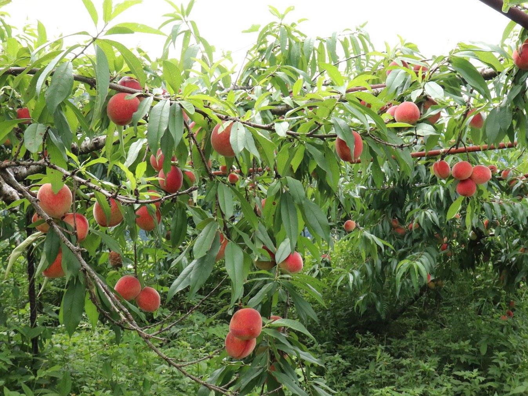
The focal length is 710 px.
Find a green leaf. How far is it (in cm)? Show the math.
Location: (100, 83)
Edge pixels: (93, 126), (100, 47)
Apparent size = sqrt((100 - 93)^2 + (126 - 47)^2) = 79 px
True size ≈ 14.2 cm
Depth = focal length * true size / apparent size = 710 * 14.2 / 79 = 127.6 cm
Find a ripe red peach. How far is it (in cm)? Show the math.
Location: (222, 141)
Edge pixels: (217, 124), (226, 156)
Apparent size = sqrt((226 - 217)^2 + (156 - 124)^2) = 33 px
True size ≈ 7.0 cm
Depth = focal length * true size / apparent size = 710 * 7.0 / 33 = 150.6 cm
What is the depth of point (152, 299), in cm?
192.3
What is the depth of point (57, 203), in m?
1.60
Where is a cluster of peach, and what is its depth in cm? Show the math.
Location: (464, 175)
Edge pixels: (432, 170), (490, 178)
Apparent size = sqrt((490 - 432)^2 + (178 - 170)^2) = 59 px
True size ≈ 18.7 cm
Depth = focal length * true size / apparent size = 710 * 18.7 / 59 = 225.0 cm
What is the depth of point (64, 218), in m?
1.64
